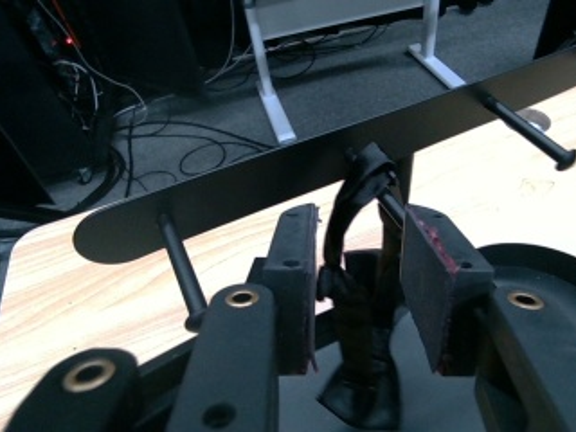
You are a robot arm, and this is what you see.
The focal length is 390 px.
The distance from the camera to the spot at (150, 40) is 144cm.
From the lens, the spot at (238, 261) is about 35cm away.
Along the camera's viewing axis, the spot at (29, 54) is 116cm out.
